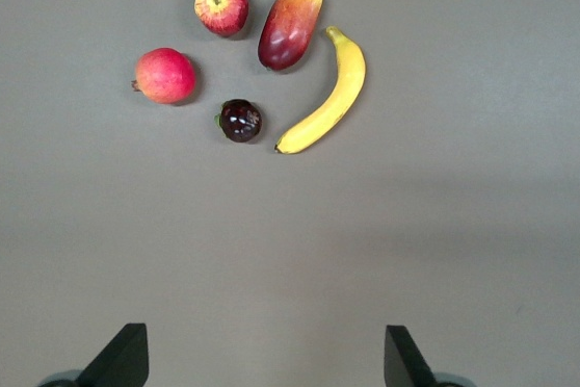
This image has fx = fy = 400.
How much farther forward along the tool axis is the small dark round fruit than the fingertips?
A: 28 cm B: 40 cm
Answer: B
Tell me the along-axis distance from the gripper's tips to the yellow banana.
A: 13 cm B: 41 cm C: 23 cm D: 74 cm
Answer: B
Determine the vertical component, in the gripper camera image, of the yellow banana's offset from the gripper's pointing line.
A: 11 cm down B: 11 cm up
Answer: B
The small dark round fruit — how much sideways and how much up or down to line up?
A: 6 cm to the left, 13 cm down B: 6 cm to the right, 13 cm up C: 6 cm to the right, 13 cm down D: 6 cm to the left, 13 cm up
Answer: D
